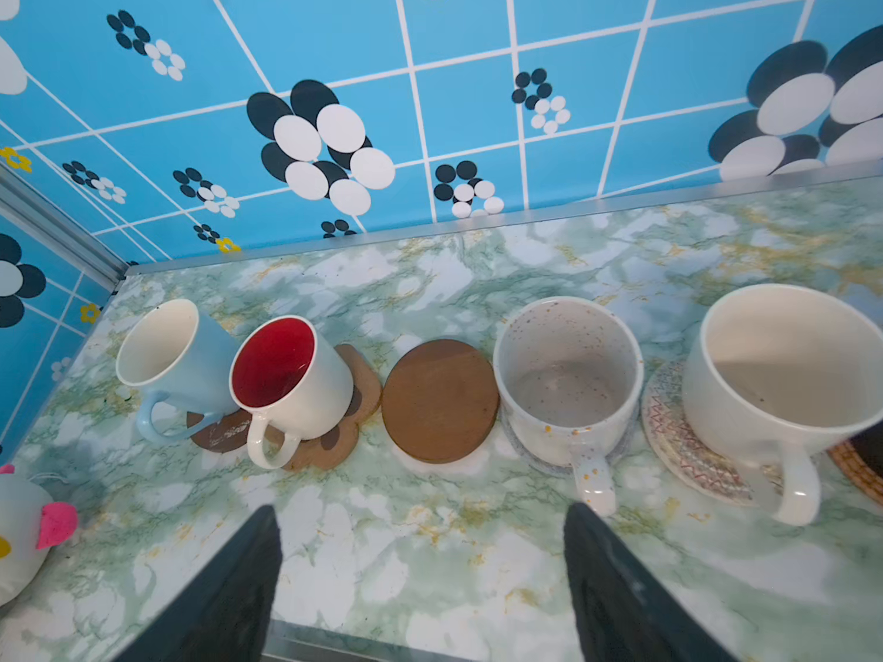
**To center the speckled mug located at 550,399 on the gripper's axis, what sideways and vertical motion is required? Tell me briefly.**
Move 11.5cm right and 12.7cm down.

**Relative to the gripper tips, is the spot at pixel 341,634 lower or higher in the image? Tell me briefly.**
The spot at pixel 341,634 is lower in the image.

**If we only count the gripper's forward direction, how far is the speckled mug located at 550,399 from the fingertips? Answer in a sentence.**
For the fingertips to be even with the speckled mug located at 550,399, the arm must advance 19.9cm.

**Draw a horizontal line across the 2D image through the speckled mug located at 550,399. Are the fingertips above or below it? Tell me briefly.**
The fingertips appear below the speckled mug located at 550,399 in the 2D image.

